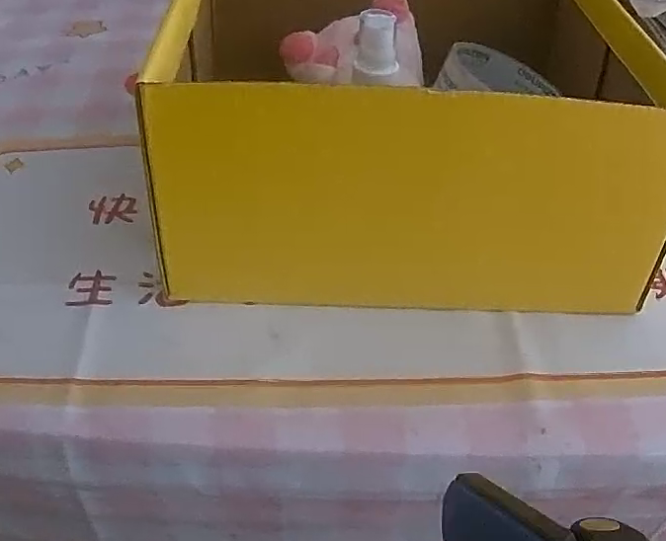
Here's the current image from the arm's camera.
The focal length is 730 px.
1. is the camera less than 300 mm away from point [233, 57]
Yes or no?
No.
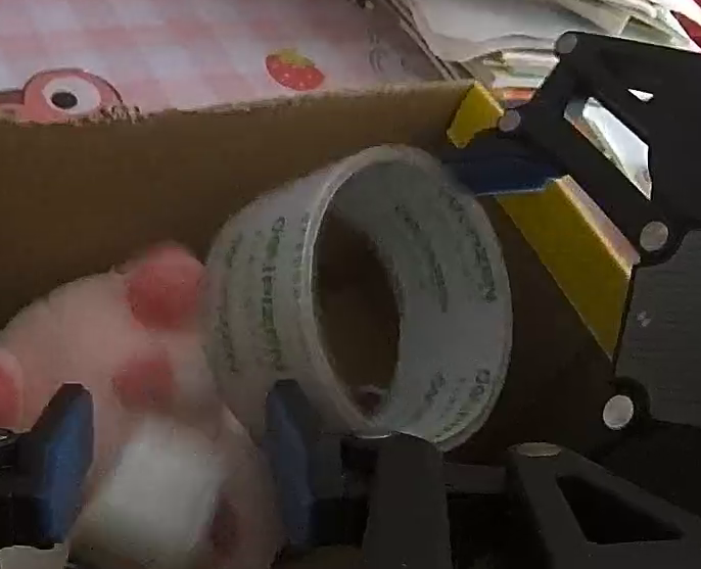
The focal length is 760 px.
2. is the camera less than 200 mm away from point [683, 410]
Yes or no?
Yes.
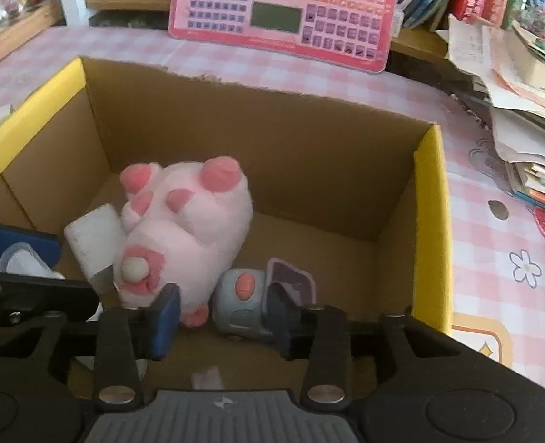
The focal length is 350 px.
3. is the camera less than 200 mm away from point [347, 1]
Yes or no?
No.
